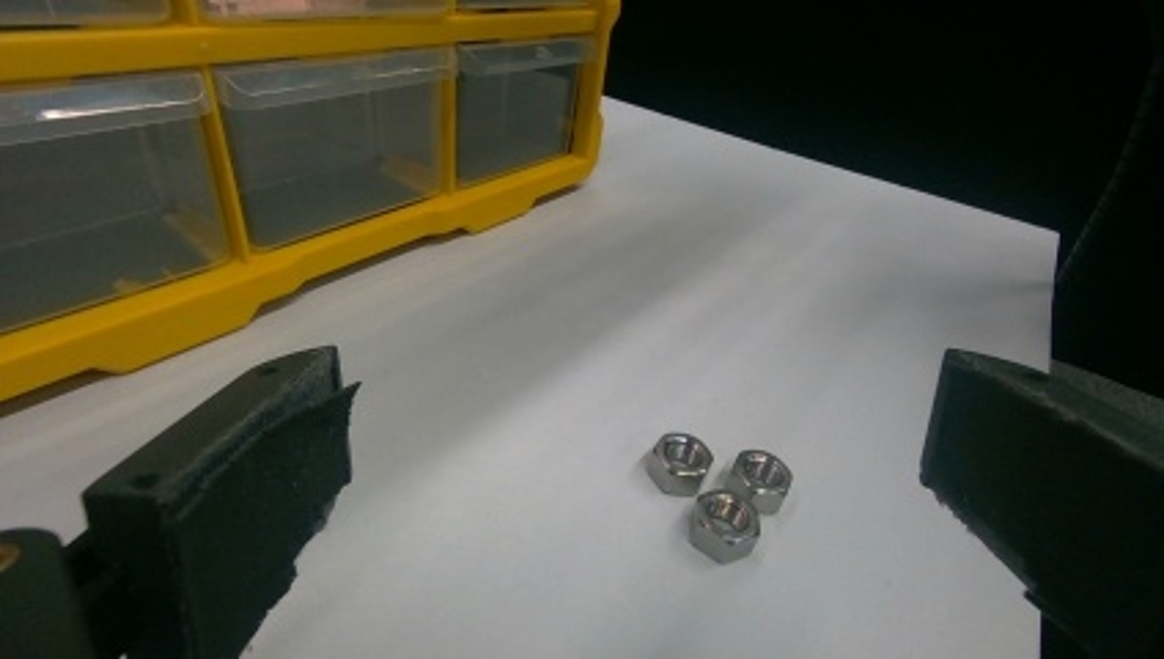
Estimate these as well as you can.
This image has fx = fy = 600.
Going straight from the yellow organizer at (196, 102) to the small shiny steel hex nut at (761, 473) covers 245mm.
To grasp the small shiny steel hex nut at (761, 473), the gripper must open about 21mm.
